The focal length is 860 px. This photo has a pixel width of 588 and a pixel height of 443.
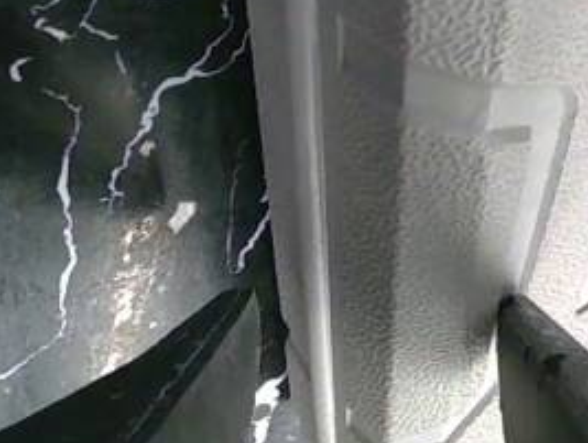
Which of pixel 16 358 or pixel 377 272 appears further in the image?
pixel 16 358

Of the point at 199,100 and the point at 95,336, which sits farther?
the point at 95,336

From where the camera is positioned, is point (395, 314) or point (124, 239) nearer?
point (395, 314)

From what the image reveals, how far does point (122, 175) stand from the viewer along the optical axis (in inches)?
5.56

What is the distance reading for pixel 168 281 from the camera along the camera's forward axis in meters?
0.16

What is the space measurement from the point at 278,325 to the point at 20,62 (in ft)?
0.31

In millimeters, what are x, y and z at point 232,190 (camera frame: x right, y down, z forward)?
(-11, -6, 159)

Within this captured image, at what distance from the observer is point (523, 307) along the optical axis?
0.420 ft

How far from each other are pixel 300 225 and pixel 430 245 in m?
0.02

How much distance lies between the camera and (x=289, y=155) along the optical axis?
0.406 feet

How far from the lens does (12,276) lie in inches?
5.55

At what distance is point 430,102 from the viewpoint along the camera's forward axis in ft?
0.33

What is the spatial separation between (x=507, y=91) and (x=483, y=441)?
0.09 meters

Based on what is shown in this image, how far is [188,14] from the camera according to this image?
0.422 feet

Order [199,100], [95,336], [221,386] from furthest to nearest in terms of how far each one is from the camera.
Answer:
1. [95,336]
2. [199,100]
3. [221,386]

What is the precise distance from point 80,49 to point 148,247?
0.04 meters

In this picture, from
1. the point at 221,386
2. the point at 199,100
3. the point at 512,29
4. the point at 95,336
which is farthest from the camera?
the point at 95,336

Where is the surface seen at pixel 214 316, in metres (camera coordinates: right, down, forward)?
(-0.011, 0.014, 0.127)

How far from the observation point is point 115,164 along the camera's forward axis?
0.14 meters

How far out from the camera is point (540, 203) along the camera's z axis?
4.82 inches

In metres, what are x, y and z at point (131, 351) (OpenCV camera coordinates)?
(-0.031, 0.025, 0.171)

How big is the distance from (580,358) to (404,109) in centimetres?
3.8

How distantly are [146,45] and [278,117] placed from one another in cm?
2.3
